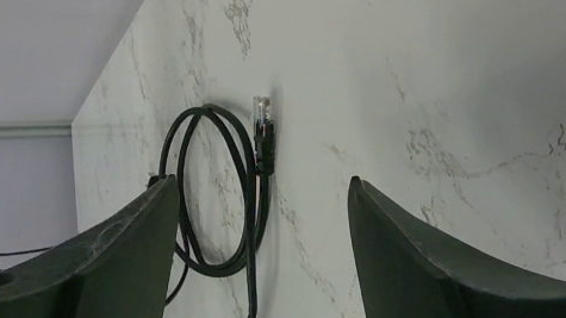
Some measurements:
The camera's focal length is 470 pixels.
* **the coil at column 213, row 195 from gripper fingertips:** 21 cm.
